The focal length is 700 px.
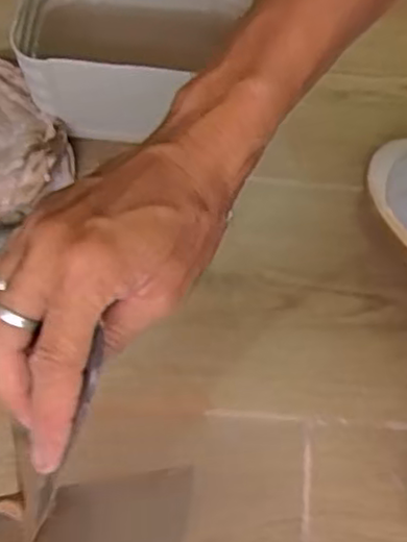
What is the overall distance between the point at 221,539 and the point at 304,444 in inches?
3.51

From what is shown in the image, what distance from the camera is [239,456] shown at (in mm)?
509

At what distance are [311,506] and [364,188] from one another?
26.9 cm

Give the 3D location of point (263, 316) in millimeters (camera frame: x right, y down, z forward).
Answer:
(48, 36, 556)

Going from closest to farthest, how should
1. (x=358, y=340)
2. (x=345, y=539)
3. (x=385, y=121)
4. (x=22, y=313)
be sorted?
(x=22, y=313) → (x=345, y=539) → (x=358, y=340) → (x=385, y=121)

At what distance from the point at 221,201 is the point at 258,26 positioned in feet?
0.264

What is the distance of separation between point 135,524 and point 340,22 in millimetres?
242

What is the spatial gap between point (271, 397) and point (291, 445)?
0.125ft

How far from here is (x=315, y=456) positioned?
0.508 metres

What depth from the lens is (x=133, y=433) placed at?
1.650 feet

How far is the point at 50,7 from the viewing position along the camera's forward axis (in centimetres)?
60.0

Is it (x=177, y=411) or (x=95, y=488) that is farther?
(x=177, y=411)

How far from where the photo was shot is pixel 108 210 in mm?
296

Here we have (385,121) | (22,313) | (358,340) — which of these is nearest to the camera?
(22,313)

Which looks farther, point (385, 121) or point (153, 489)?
point (385, 121)

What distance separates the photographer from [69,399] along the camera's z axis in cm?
28.6

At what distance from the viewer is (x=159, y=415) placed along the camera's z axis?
511 mm

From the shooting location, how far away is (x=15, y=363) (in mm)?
301

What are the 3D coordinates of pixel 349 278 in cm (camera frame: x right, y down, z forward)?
(11.9, 0.7, 56.9)

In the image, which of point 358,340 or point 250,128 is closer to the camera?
point 250,128

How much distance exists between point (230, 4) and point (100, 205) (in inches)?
14.15

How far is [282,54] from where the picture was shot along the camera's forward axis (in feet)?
1.022

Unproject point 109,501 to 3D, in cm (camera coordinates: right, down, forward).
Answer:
(-4.2, 10.4, 31.6)
